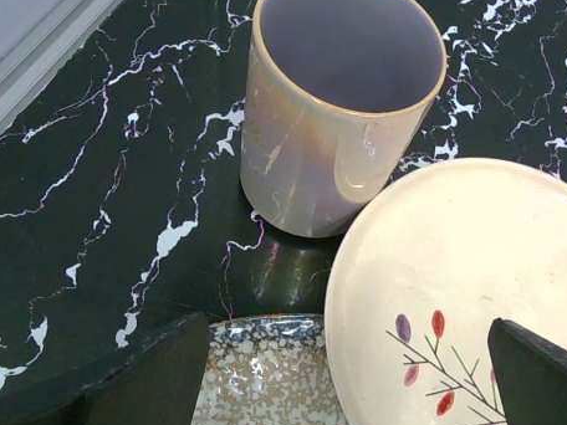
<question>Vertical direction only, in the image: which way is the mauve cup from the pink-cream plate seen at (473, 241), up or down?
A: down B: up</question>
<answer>B</answer>
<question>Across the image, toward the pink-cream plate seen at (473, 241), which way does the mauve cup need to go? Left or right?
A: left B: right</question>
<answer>B</answer>
